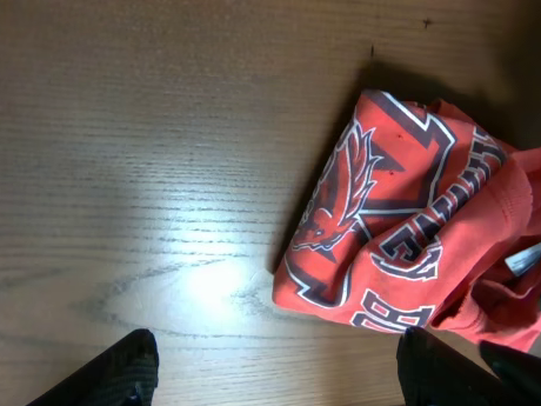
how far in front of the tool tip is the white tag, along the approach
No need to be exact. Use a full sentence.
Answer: Measured along the approach axis, the fingertips are short of the white tag by 0.15 m.
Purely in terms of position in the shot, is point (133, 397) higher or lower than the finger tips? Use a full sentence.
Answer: In the shot, point (133, 397) appears lower than the finger tips.
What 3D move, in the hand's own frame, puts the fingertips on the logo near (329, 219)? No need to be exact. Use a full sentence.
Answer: The TCP reaches the logo near (329, 219) after a tool-frame translation of 0.03 m right, 0.04 m down and 0.14 m forward.
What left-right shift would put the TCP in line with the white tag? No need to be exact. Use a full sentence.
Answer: The left/right displacement of the white tag relative to the tool tip is 0.17 m right.
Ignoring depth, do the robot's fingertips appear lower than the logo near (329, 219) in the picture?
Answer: Yes.
